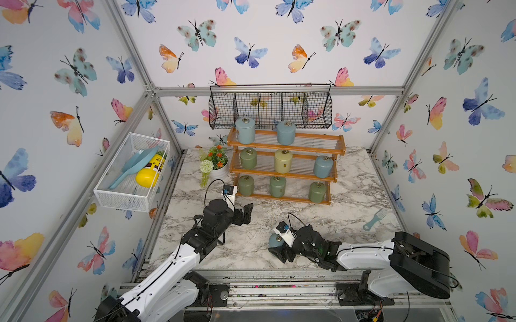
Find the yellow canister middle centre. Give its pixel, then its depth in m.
(283, 157), 0.881 m
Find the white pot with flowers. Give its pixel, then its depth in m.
(215, 167), 1.011 m
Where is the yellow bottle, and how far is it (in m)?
(148, 176), 0.708 m
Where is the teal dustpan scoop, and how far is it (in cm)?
(137, 161), 68.7 cm
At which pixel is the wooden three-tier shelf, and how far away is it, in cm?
(303, 171), 96.9 cm
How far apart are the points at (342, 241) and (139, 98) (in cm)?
109.9
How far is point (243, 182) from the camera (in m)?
0.983
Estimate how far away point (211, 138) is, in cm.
120.8
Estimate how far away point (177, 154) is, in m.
1.248
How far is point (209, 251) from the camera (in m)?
0.585
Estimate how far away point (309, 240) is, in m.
0.632
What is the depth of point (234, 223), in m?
0.725
